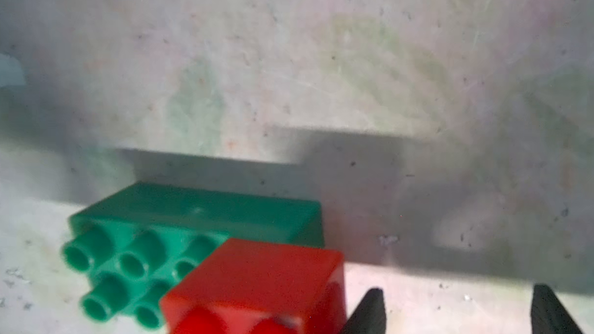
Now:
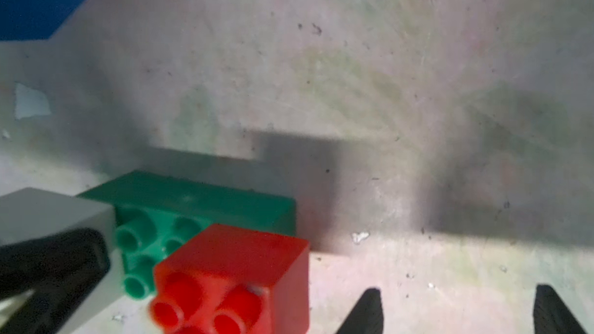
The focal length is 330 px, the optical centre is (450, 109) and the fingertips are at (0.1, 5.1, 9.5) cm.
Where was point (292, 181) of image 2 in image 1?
[312, 177]
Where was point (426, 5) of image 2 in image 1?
out of view
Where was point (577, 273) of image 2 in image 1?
out of view
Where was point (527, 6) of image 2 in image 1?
out of view
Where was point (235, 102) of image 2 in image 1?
[244, 78]
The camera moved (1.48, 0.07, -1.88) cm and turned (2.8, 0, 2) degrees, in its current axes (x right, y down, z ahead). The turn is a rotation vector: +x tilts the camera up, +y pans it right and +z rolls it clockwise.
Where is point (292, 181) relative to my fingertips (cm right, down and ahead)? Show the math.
In image 1: (312, 177)
Lens distortion: small
With the camera's turn undone = (312, 177) rotated by (-2.8, 0, -2) degrees = (313, 199)
Shift in x = 313 - 292 = 21 px
Pixels from centre = 313 - 450 = -137 px
Depth = (focal length * move right - pixels from centre * move ahead) / shift = (330 * 1.48 - (-137) * (-1.88)) / 21 = (488.4 - 257.56) / 21 = 230.84 / 21 = 11.0 cm
Right of the camera: about -5.3 cm
Down from the camera: about 2.2 cm
From the fingertips = (right, down, depth) - fingertips = (-5.3, 2.2, 11.0) - (0.1, 5.1, 9.5) = (-5.4, -2.9, 1.5) cm
Between the fingers? no
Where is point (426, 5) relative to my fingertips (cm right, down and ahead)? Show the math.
In image 1: out of view, so can't triangulate
Depth: about 10.0 cm
Right of the camera: about -0.7 cm
Down from the camera: about -3.0 cm
From the fingertips = (right, down, depth) - fingertips = (-0.7, -3.0, 10.0) - (0.1, 5.1, 9.5) = (-0.8, -8.1, 0.5) cm
Between the fingers? no
